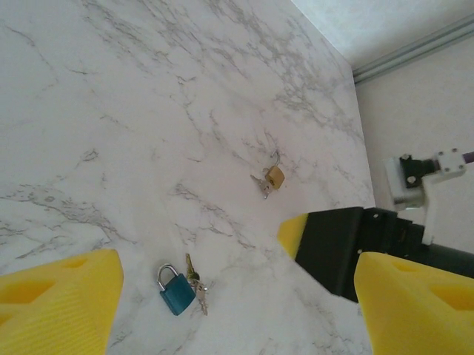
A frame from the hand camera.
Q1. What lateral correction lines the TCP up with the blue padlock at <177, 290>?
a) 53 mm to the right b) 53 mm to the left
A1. b)

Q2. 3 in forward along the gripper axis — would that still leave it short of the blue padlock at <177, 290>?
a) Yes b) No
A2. a)

